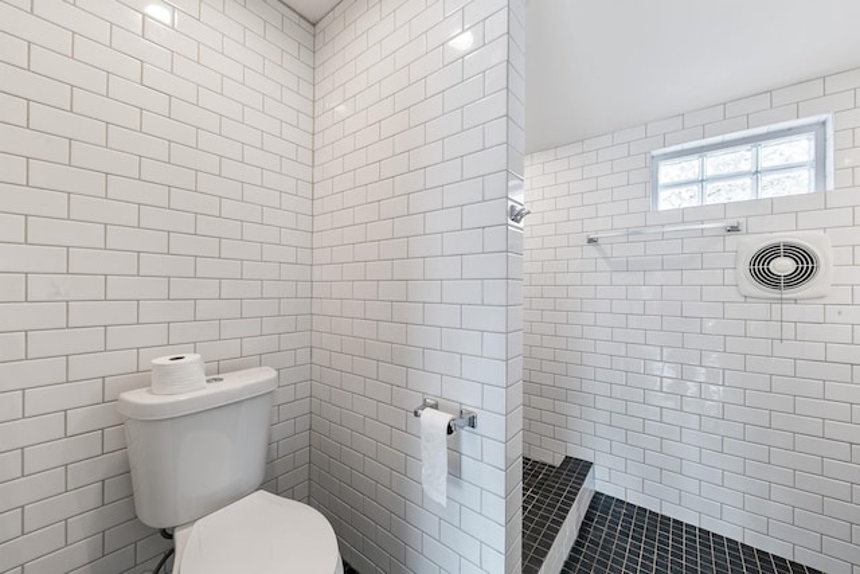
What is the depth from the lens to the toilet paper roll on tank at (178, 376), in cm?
94.8
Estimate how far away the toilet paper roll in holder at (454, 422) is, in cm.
97.1
